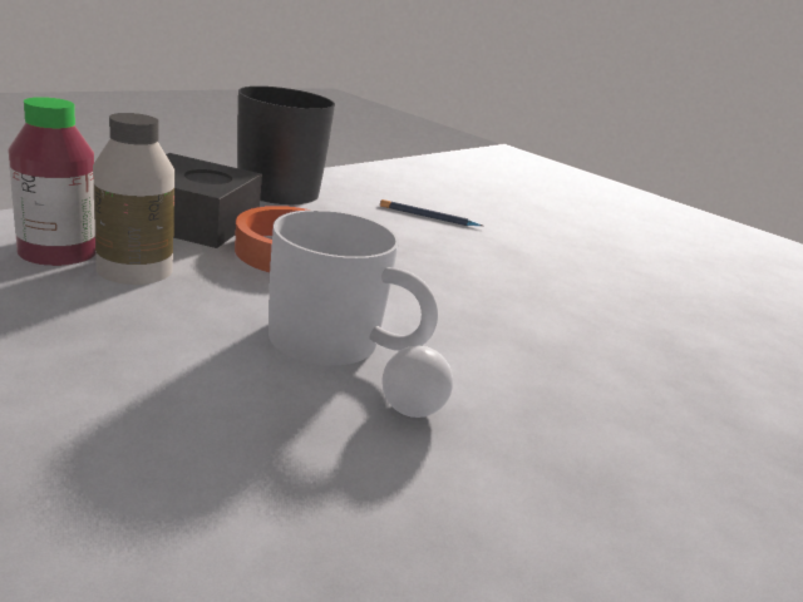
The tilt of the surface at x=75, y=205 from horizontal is 90°.
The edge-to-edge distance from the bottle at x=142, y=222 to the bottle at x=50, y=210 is 0.3 in.
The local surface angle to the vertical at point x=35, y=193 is 0°.
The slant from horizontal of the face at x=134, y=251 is 90°.
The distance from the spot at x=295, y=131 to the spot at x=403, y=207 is 5.4 in.
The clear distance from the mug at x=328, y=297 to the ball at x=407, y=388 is 0.4 in.
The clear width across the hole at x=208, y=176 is 1.5 in.
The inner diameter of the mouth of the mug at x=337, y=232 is 2.9 in.
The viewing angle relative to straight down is 64°.
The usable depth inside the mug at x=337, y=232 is 2.8 in.
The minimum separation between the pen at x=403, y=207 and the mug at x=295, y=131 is 2.5 in.
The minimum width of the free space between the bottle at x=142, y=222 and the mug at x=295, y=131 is 6.5 in.
